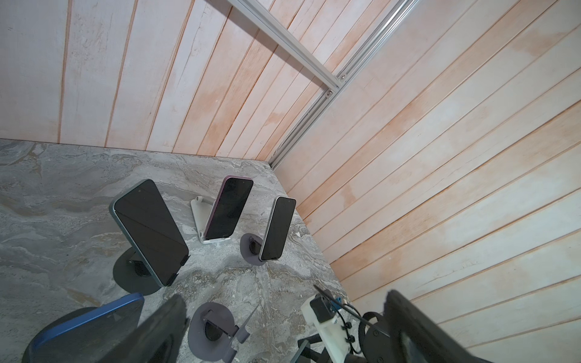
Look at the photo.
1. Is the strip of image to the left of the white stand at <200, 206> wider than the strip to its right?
no
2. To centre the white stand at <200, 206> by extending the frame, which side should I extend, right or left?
left
